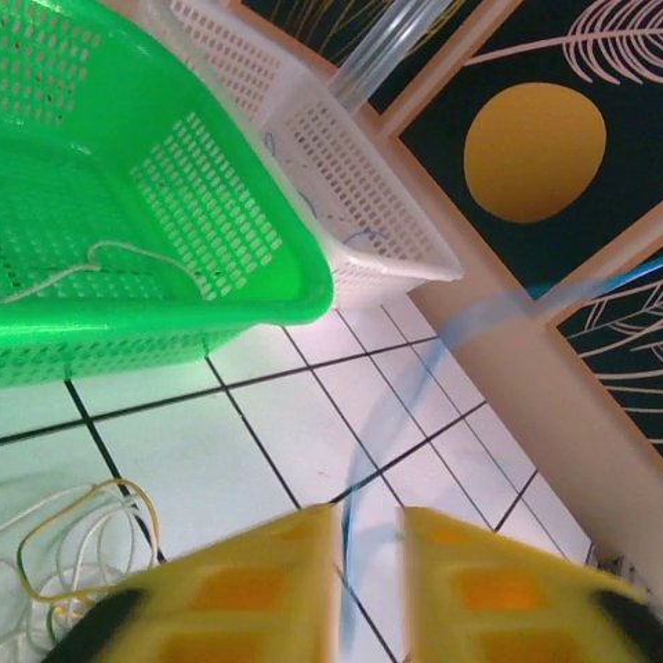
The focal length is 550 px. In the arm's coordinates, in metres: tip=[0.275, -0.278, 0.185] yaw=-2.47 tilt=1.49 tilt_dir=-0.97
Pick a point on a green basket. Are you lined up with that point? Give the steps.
Green basket: at (71, 137)
Going straight down, the gripper lands: below the image
Offset right in the image ≈ -0.150 m
Offset up in the image ≈ 0.345 m
Image right, in the arm's axes = (cos(yaw), sin(yaw)) = (cos(-2.47), sin(-2.47)) = (-0.783, -0.622)
Image up, in the arm's axes = (-sin(yaw), cos(yaw)) = (0.622, -0.783)
Move = offset right × image right + offset up × image up = -0.150 × (-0.783, -0.622) + 0.345 × (0.622, -0.783) = (0.332, -0.177) m
New position = tip + move = (0.275, -0.278) + (0.332, -0.177) = (0.607, -0.455) m
Length of the move = √(0.332² + (-0.177)²) = 0.376 m
Lined up (within 0.02 m)? 0.376 ≥ 0.02, so no
